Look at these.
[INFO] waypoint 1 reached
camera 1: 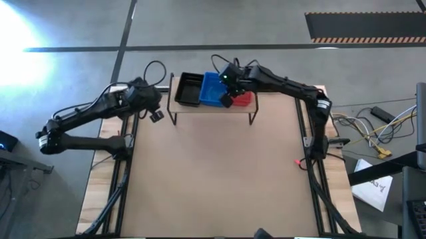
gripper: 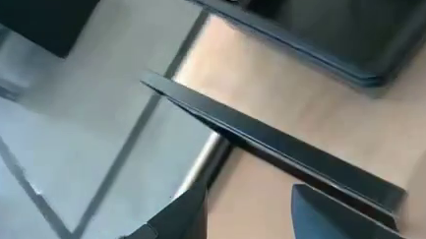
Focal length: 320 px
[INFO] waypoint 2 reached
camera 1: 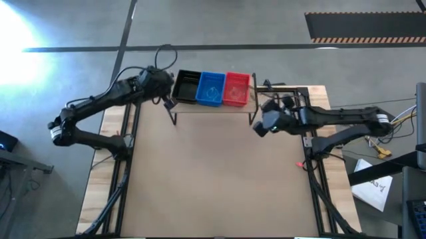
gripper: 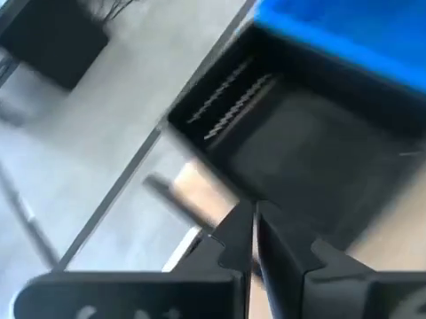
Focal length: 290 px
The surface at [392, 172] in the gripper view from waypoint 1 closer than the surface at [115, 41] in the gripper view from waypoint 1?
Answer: yes
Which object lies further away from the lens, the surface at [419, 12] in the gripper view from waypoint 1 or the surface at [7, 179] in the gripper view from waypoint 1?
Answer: The surface at [7, 179] in the gripper view from waypoint 1 is farther.
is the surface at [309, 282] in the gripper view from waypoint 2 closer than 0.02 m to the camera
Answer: no
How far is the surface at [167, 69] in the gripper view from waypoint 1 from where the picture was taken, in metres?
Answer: I'd estimate 1.88 m.
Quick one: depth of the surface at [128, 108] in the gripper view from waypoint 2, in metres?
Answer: Roughly 2.04 m.
